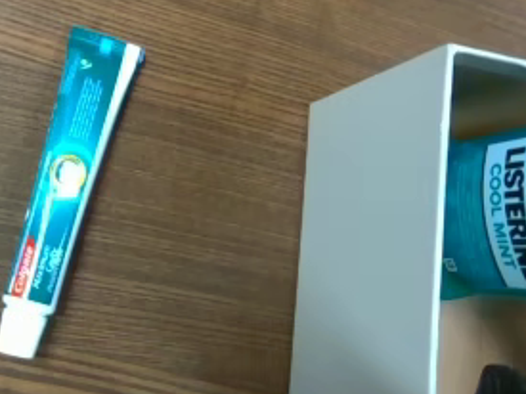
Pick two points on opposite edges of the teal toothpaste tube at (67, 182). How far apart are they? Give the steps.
Real span ≈ 14.3 cm
Edge pixels: (18, 357), (109, 37)
Apparent span = √((109 − 18)² + (357 − 37)²) = 333 px
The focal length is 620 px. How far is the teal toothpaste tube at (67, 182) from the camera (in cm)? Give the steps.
Distance = focal length × real span / apparent span = 620 × 14.3 / 333 = 26.6 cm
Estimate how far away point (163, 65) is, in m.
0.294
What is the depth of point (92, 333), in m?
0.270
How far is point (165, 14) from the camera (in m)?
0.297
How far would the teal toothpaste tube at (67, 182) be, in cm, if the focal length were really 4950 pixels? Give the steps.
Distance = focal length × real span / apparent span = 4950 × 14.3 / 333 = 212.6 cm
